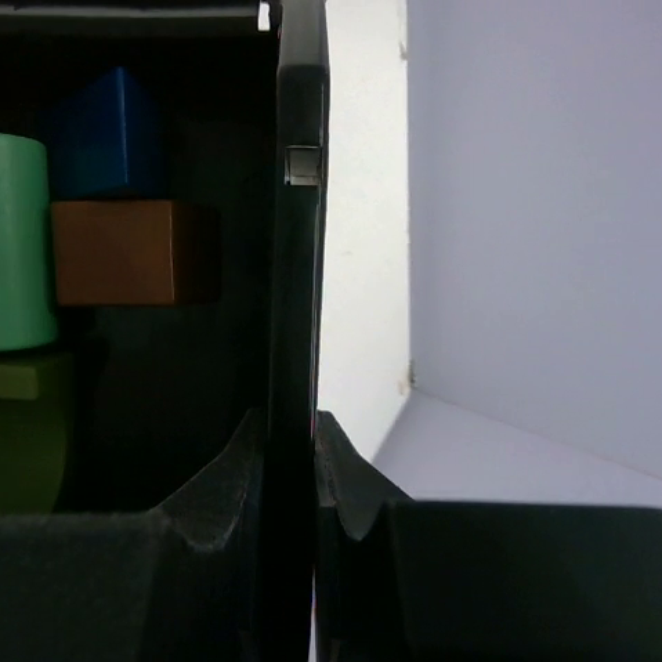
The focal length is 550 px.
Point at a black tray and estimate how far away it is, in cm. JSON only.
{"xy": [296, 249], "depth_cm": 10.4}
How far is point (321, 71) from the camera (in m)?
0.104
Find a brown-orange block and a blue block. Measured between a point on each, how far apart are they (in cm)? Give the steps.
Brown-orange block: pixel (126, 252), depth ≈ 17.4 cm
Blue block: pixel (112, 131), depth ≈ 17.1 cm
Difference in the image plane ≈ 3.8 cm
Depth difference = 17.4 - 17.1 = 0.3 cm
Straight-line distance = √(difference in the image plane² + depth difference²) = √(3.8² + 0.3²) = 3.8 cm
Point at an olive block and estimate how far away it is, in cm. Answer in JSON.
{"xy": [15, 429], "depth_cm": 19.7}
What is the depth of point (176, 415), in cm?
20.9
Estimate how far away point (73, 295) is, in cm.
17.4
